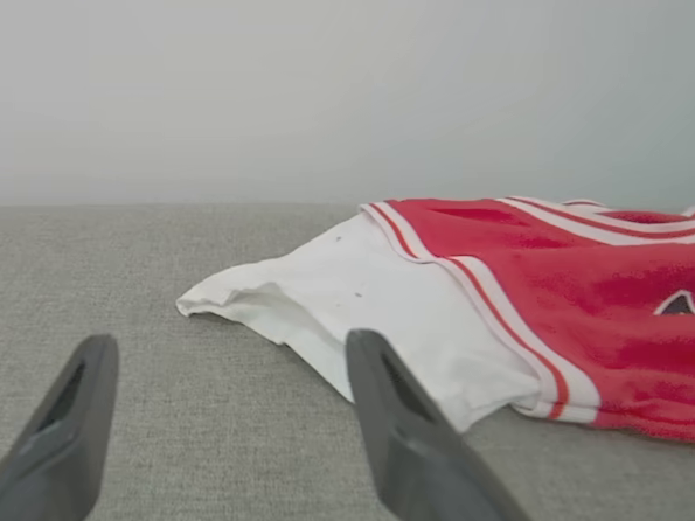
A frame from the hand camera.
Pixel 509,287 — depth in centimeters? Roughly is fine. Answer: It's roughly 26 centimetres from the lens.
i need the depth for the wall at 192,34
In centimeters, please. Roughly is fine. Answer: It's about 43 centimetres away.
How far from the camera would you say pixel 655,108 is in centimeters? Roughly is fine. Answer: Roughly 55 centimetres.
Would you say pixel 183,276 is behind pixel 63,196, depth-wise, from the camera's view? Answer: no
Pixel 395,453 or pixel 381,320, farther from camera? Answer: It's pixel 381,320.
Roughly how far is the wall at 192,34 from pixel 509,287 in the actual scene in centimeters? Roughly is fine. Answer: Approximately 31 centimetres.
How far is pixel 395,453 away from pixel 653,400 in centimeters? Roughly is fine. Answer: Estimated: 17 centimetres.
